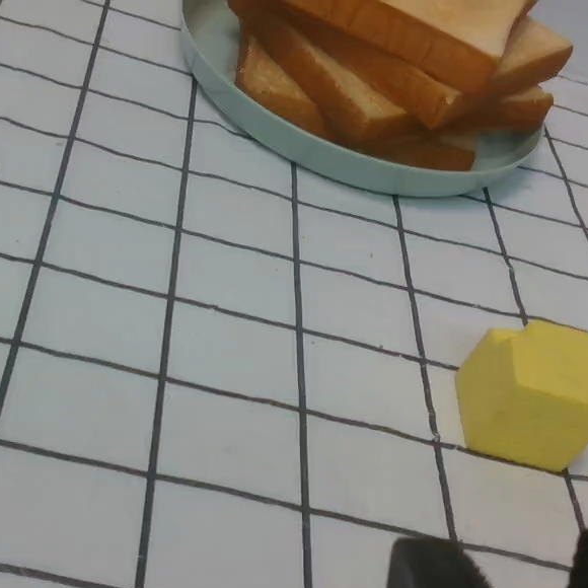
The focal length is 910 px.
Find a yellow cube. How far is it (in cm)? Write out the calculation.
Pixel: (536, 396)
Endpoints: (518, 461), (554, 324)
Apparent span = √((554 − 518)² + (461 − 324)²) = 142 px
Real span ≈ 5.0 cm
Distance = focal length × real span ÷ apparent span = 910 × 5.0 ÷ 142 = 32.0 cm
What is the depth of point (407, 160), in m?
0.441
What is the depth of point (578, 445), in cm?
31.8
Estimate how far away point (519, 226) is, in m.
0.461
